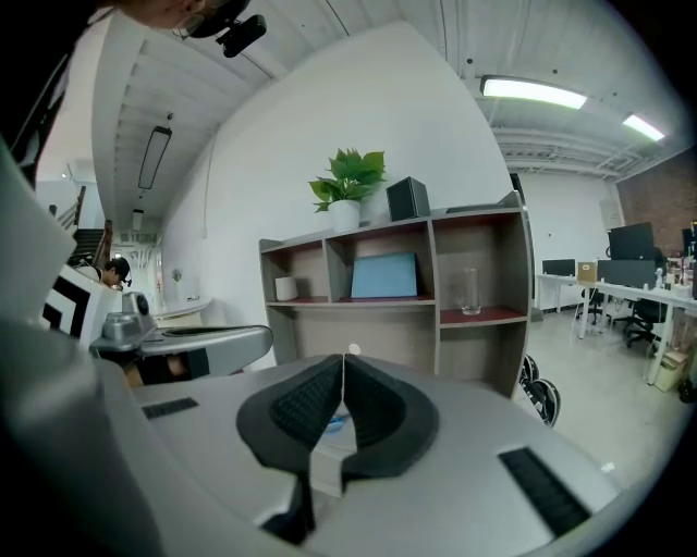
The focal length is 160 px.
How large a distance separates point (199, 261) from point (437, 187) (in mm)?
1863

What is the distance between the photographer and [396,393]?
0.06 m

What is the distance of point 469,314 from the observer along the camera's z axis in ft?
1.31

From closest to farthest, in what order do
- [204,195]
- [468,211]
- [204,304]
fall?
[468,211]
[204,304]
[204,195]

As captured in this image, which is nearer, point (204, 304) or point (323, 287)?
point (323, 287)

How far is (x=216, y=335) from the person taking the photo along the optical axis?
0.10m

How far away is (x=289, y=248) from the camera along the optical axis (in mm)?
603

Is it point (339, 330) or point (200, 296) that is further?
point (200, 296)

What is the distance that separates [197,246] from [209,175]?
2.286ft

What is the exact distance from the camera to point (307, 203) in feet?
2.23

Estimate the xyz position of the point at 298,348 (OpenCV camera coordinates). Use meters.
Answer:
(-0.234, 0.363, 0.752)

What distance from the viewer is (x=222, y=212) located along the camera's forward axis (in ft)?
3.33

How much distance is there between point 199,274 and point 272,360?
1157 mm

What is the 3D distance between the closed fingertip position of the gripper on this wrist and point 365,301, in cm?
37.6

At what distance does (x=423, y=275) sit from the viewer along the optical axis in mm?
512

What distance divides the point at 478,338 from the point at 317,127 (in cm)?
112.3

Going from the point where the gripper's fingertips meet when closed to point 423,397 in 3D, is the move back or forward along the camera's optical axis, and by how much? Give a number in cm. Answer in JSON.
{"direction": "back", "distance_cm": 5.2}

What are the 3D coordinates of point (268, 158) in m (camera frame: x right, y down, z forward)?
(-0.452, -0.680, 0.782)

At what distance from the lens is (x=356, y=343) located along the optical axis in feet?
2.07

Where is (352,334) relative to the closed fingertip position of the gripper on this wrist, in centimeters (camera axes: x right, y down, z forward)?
(3.0, 18.6, 53.0)

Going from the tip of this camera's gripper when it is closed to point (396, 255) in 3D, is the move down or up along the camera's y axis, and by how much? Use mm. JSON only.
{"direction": "up", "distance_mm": 120}

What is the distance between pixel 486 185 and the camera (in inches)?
15.84

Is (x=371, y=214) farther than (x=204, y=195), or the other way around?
(x=204, y=195)

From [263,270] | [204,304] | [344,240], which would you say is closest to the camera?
[344,240]

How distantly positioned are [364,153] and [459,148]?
0.35 meters

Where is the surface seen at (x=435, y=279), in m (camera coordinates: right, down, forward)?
(0.222, 0.010, 0.383)

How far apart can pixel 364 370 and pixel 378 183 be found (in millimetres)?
617
